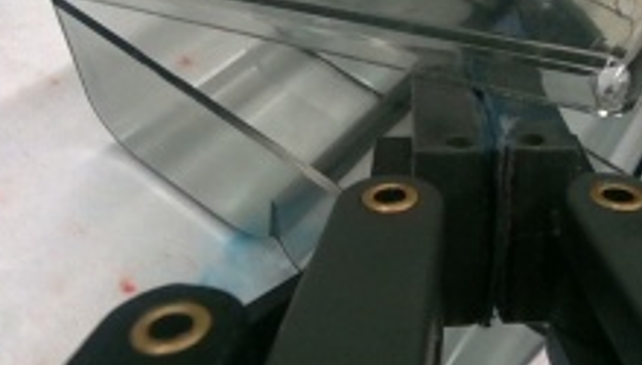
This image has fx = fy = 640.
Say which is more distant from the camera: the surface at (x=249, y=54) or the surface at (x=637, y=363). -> surface at (x=249, y=54)
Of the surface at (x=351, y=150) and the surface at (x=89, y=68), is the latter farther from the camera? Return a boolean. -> false
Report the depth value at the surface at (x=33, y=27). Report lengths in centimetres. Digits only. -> 20.0
